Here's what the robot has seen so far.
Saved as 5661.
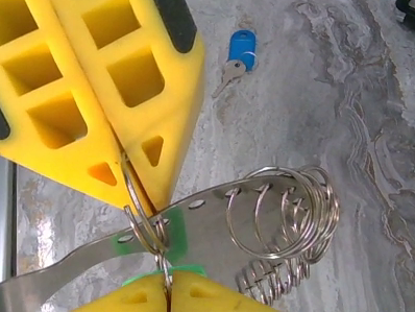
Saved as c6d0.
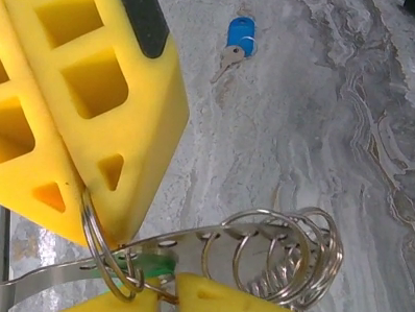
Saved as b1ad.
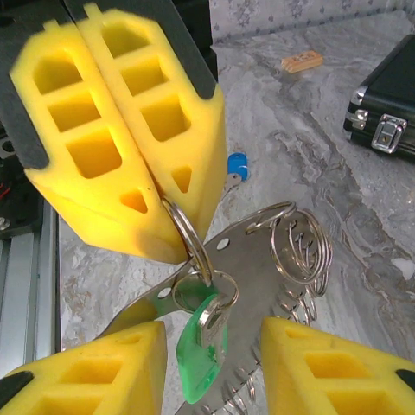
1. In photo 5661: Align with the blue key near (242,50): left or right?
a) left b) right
b
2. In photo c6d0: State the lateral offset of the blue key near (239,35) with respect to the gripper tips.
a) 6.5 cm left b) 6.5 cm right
b
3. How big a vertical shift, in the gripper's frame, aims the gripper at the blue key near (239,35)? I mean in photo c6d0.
0.4 cm up.
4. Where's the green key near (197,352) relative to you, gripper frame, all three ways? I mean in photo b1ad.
0.5 cm left, then 1.0 cm down, then 0.3 cm forward.
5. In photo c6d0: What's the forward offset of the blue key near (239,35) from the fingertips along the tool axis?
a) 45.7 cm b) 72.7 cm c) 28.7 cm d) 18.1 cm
c
